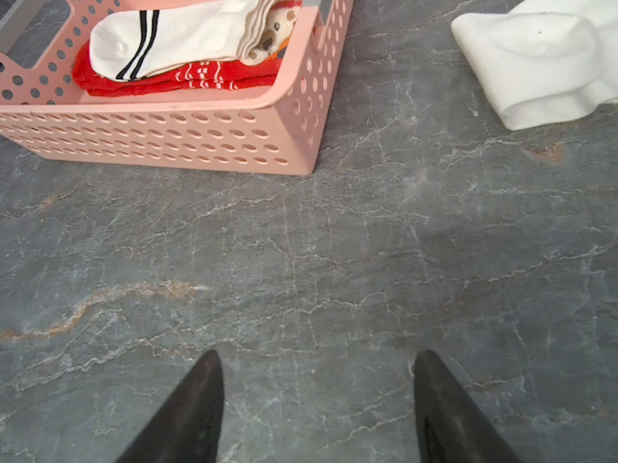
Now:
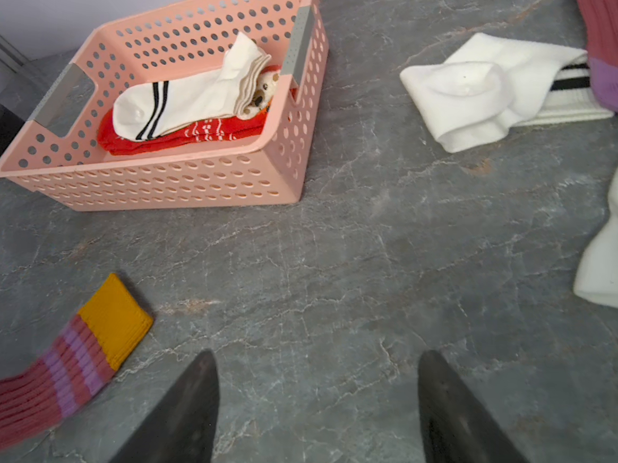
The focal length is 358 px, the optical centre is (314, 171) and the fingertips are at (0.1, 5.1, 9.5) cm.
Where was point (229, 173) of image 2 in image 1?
[227, 132]
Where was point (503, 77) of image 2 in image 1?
[596, 36]
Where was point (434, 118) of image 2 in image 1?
[498, 82]
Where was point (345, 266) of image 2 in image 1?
[367, 262]
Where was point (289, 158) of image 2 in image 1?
[304, 119]
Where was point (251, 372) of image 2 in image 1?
[243, 383]
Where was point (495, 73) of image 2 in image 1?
[585, 31]
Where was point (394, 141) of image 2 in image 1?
[436, 108]
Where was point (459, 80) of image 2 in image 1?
[532, 36]
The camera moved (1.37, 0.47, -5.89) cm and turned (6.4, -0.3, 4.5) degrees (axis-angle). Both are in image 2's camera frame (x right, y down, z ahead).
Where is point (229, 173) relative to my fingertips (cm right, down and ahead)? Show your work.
Match in image 1: (227, 132)
Lens distortion: small
Corrected for the turn = (227, 132) rotated by (-6.4, 0.3, -4.5) degrees = (228, 179)
Parallax in y = 179 - 173 = 6 px, too small to triangulate
Depth ≈ 26.5 cm
Right of the camera = (x - centre x) * depth / focal length = (229 - 314) * 26.5 / 358 = -6.3 cm
Down from the camera = (y - centre y) * depth / focal length = (173 - 171) * 26.5 / 358 = 0.1 cm
Offset = (right, down, depth) - fingertips = (-6.3, 0.1, 26.5) - (0.1, 5.1, 9.5) = (-6.4, -5.0, 17.0) cm
If I closed now, would that point be between the fingertips? no
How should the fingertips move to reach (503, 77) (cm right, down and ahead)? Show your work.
Match in image 1: (596, 36)
Lens distortion: small
Corrected for the turn = (596, 36) rotated by (-6.4, 0.3, -4.5) degrees = (579, 59)
Parallax in x = 579 - 503 = 76 px
Pixels from centre = 579 - 314 = 265 px
Depth = (focal length * move right - pixels from centre * move ahead) / parallax = (358 * 1.37 - 265 * (-5.89)) / 76 = (490.46 - (-1560.85)) / 76 = 2051.31 / 76 = 27.0 cm
Right of the camera ≈ 14.3 cm
Down from the camera ≈ -6.6 cm
Offset = (right, down, depth) - fingertips = (14.3, -6.6, 27.0) - (0.1, 5.1, 9.5) = (14.2, -11.7, 17.5) cm
If I closed now, would that point be between the fingertips? no
